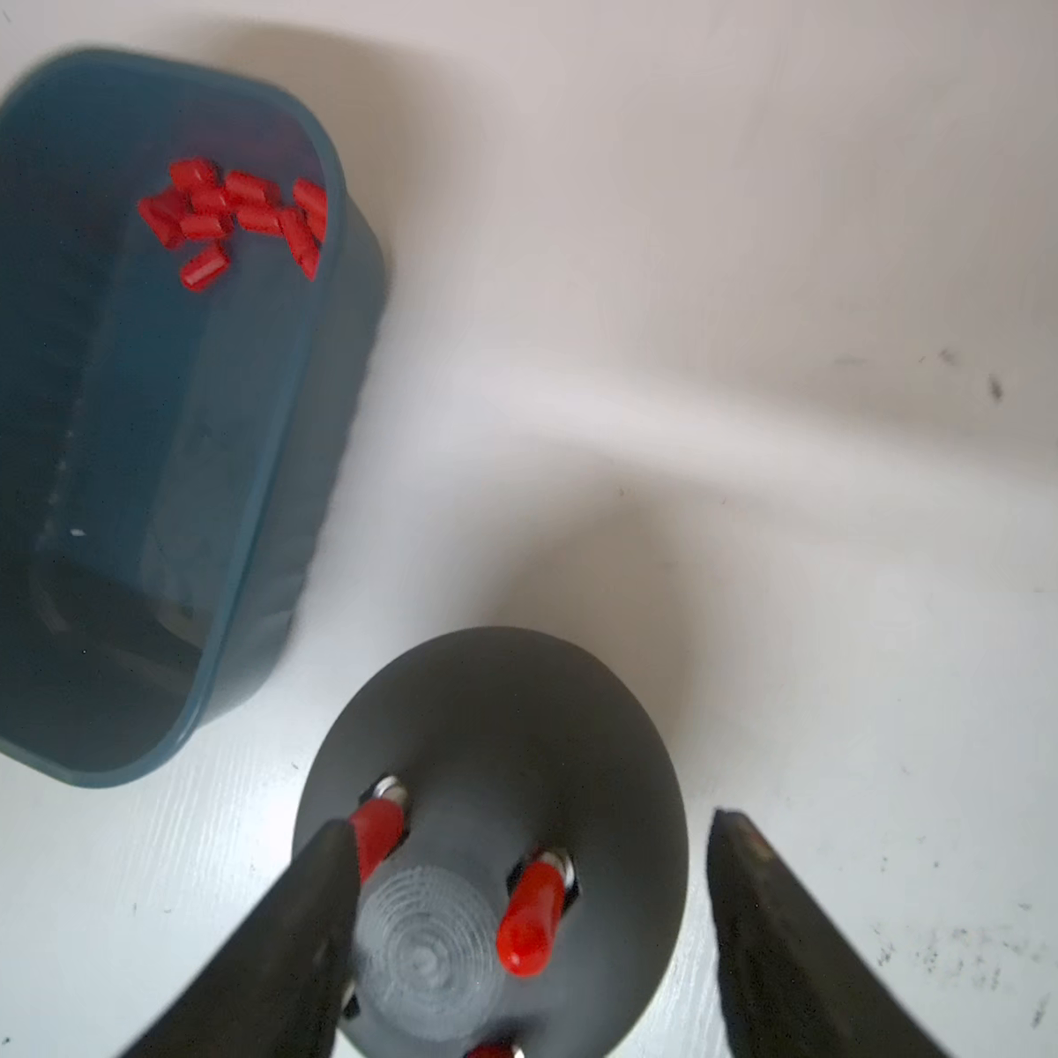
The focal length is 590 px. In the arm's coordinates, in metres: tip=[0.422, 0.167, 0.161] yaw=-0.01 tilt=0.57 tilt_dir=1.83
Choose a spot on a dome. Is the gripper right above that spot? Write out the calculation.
Dome: pixel (623, 733)
Going straight down, the gripper lands at: (565, 751)
Offset right in the image ≈ 0.015 m
Offset up in the image ≈ 0.001 m
Image right, in the arm's axes = (cos(yaw), sin(yaw)) = (cos(-0.01), sin(-0.01)) = (1.000, -0.010)
Image up, in the arm's axes = (-sin(yaw), cos(yaw)) = (0.010, 1.000)
Move = offset right * image right + offset up * image up = 0.015 * (1.000, -0.010) + 0.001 * (0.010, 1.000) = (0.015, 0.001) m
Goal = tip + move = (0.422, 0.167) + (0.015, 0.001) = (0.437, 0.168) m
Length of the move = sqrt(0.015^2 + 0.001^2) = 0.015 m
Lined up (within 0.02 m)? 0.015 < 0.02, so yes
